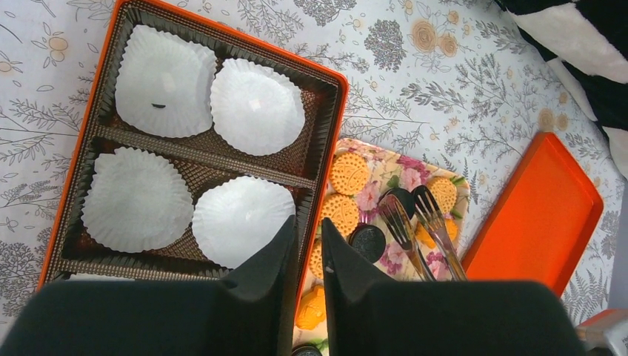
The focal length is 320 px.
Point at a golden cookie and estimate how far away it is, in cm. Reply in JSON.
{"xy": [349, 170], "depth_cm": 35.6}
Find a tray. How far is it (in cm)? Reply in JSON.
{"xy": [529, 246], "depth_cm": 49.7}
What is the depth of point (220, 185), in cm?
31.3
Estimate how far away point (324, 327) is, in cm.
36.7
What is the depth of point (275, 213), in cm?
33.2
